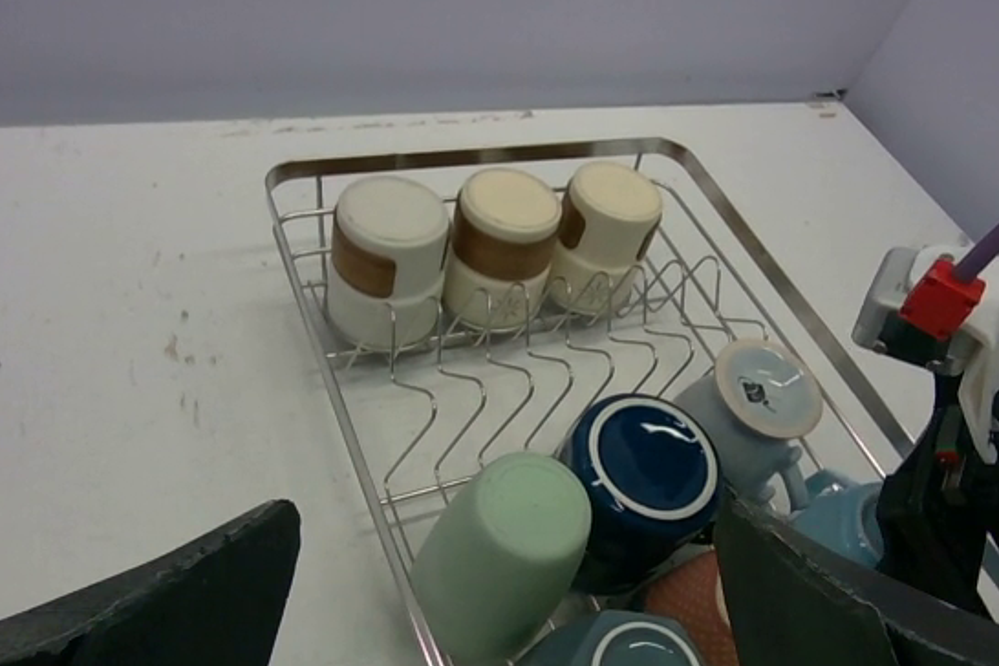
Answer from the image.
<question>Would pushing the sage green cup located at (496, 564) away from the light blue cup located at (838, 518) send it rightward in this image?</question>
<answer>no</answer>
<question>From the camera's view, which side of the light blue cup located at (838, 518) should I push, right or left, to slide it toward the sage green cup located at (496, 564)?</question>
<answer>right</answer>
